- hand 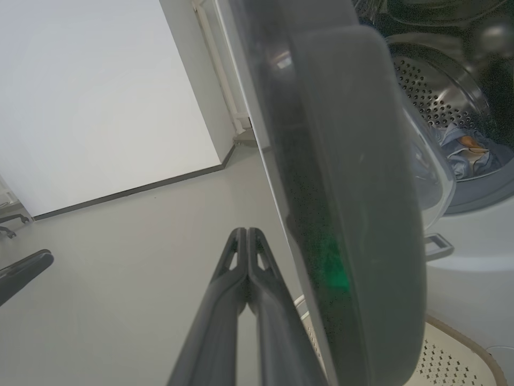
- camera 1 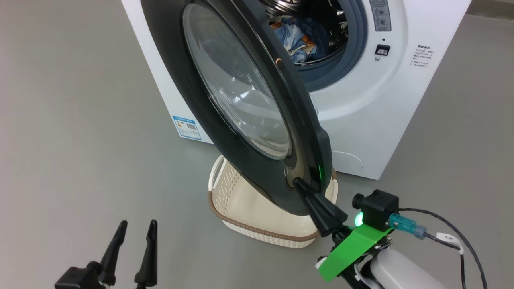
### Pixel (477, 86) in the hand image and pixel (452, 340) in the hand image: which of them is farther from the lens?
Pixel (477, 86) in the hand image.

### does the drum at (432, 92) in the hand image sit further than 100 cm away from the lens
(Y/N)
N.

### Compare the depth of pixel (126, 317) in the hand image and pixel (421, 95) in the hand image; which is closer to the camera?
Pixel (421, 95) in the hand image.

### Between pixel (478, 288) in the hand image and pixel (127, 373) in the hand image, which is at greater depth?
Pixel (127, 373) in the hand image.

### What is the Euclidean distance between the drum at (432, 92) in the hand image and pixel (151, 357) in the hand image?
100.4 cm.

